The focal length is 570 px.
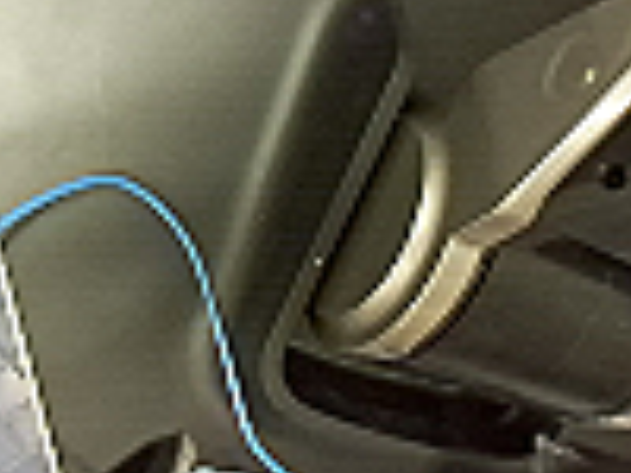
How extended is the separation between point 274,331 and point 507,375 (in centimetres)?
10.9

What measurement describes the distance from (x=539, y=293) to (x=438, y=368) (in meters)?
0.055

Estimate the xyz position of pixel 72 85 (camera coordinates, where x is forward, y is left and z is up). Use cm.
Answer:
(24.7, 11.0, 6.9)

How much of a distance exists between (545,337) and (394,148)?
107mm

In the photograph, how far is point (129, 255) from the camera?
0.876 feet

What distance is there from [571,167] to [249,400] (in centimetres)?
19.2

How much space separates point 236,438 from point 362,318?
0.116 m

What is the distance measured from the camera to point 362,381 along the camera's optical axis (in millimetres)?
365

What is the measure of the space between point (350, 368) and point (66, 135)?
0.223 meters

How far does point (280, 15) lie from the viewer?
0.915ft

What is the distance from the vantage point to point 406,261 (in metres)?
0.233

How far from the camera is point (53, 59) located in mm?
243

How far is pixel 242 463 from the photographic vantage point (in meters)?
0.311

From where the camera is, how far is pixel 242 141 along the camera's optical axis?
28.0 cm

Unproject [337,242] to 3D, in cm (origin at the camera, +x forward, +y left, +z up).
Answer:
(27.6, -1.0, -0.3)

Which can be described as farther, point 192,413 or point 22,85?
point 192,413

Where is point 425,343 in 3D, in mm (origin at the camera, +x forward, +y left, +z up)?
(242, -46, -45)

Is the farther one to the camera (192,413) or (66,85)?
(192,413)

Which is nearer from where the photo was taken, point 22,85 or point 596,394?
point 22,85

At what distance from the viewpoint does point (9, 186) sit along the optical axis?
0.241 metres

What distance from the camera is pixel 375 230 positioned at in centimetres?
25.4
